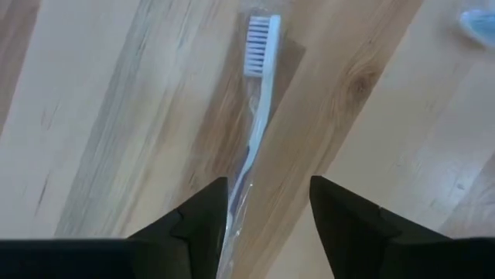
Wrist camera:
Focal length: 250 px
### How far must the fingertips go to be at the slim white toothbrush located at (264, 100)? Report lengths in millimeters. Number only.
46

